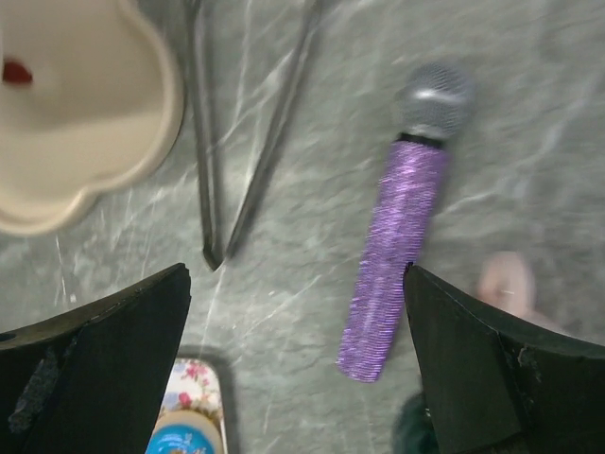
Where would you grab the purple glittery microphone, its right or left side, to pull it out toward the nearest side edge of the image?
Answer:
Right.
If a wipe transition reveals the image starting from the left edge, is the gripper revealed before or after the purple glittery microphone?
Answer:
Before.
If I push the cream three-tier stand seen at (77, 124) from its left side, will it move away from the centre or toward the centre of the photo?
Answer:
Toward the centre.
